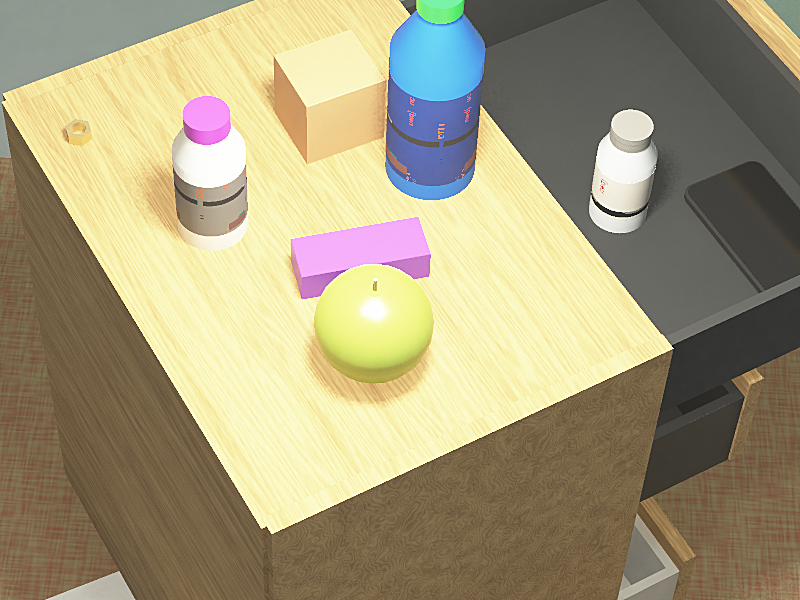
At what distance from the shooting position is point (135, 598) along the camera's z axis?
179.6cm

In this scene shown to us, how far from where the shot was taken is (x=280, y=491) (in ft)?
4.293

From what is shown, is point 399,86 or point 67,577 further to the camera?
point 67,577

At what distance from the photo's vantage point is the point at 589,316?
4.584ft

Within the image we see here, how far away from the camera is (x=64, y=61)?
3417mm

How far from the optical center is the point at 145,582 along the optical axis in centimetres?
172.3

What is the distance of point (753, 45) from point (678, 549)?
0.406 meters

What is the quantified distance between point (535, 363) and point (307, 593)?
0.206 meters

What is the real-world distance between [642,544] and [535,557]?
262 millimetres

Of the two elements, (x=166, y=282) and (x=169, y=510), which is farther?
(x=169, y=510)

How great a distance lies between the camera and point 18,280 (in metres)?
2.000

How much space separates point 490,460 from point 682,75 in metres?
0.455

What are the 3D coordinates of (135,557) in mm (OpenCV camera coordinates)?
(-212, 206, 1720)

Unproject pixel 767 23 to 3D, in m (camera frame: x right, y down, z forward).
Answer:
(0.271, -0.204, 1.587)

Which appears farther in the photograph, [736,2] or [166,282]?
[736,2]

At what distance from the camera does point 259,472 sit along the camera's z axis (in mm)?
1316

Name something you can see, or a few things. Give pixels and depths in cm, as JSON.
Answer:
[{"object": "bottle", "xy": [434, 101], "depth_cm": 137.5}]

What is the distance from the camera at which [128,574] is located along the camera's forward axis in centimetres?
178.1
